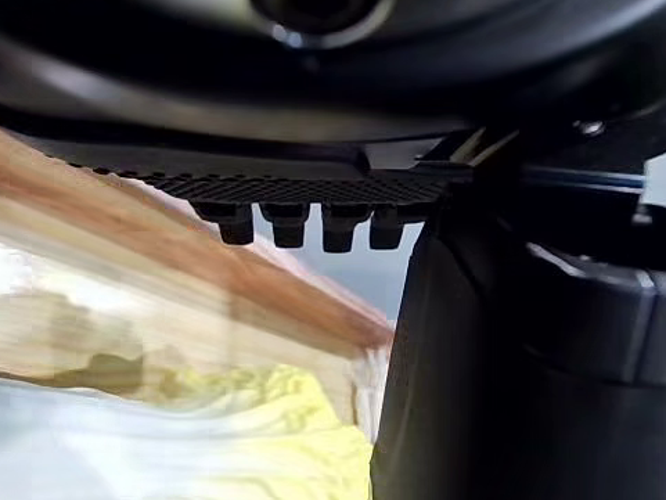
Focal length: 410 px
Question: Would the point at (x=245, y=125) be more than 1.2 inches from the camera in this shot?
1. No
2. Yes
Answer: 2. Yes

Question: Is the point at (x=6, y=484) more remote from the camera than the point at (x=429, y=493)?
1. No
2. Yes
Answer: 2. Yes

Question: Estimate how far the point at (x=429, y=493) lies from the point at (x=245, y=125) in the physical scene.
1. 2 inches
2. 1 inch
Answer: 1. 2 inches

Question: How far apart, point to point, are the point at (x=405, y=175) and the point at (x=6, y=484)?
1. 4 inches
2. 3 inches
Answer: 1. 4 inches

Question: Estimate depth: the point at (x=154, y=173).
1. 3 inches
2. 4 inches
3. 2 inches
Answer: 1. 3 inches

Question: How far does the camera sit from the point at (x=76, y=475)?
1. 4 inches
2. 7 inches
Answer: 1. 4 inches

